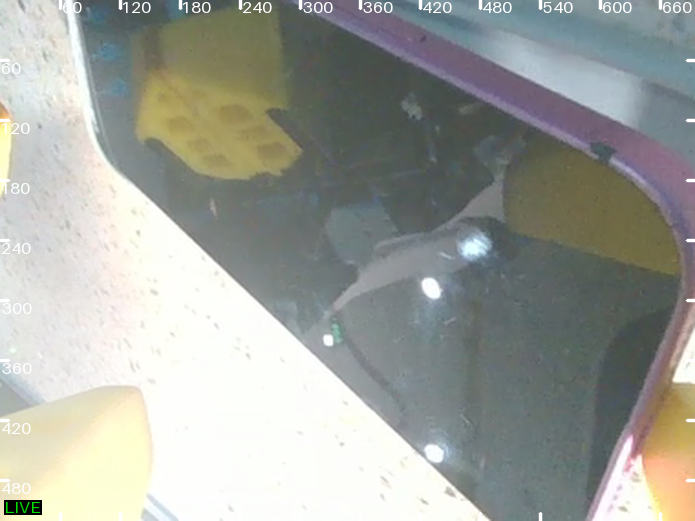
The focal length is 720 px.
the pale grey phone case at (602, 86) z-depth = 89 millimeters
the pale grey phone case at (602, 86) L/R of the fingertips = right
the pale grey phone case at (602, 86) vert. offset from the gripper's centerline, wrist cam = up 41 millimeters
